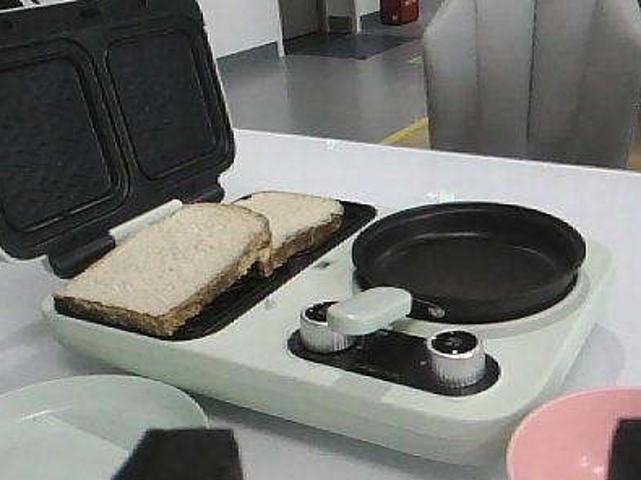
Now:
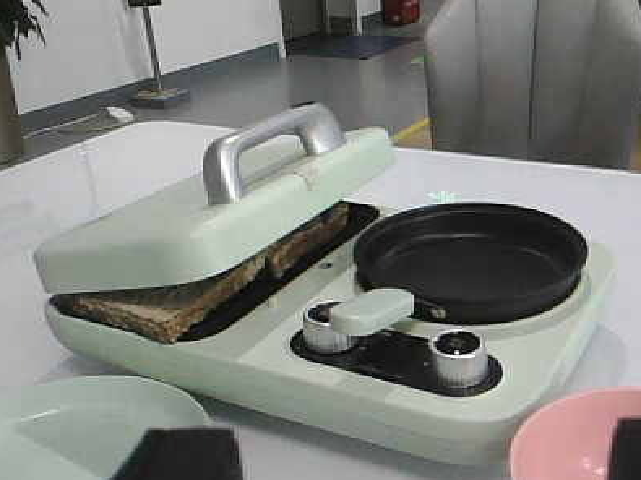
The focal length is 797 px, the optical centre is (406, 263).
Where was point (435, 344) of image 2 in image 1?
[433, 343]
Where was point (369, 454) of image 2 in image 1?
[367, 454]
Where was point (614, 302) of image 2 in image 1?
[612, 301]
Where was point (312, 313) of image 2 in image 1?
[309, 313]
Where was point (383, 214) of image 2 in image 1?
[381, 214]
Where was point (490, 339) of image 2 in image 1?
[488, 338]
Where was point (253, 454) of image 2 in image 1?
[253, 454]
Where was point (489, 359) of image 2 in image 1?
[486, 358]
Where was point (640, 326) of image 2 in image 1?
[638, 326]
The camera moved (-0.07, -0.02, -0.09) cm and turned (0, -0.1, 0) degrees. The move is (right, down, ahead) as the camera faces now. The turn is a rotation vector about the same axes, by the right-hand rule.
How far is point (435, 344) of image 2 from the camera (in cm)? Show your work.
Same point in image 1: (433, 343)
Lens distortion: small
Without the rotation = (433, 343) rotated by (0, 0.1, 0) degrees = (434, 343)
Disparity in x = 434 - 435 = -1 px, too small to triangulate
Depth by eye ≈ 44.6 cm
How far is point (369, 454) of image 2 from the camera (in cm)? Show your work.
Same point in image 1: (367, 454)
Lens distortion: small
Without the rotation = (367, 454) rotated by (0, 0.1, 0) degrees = (368, 454)
Disparity in x = 368 - 369 = -1 px, too small to triangulate
Depth by eye ≈ 48.1 cm
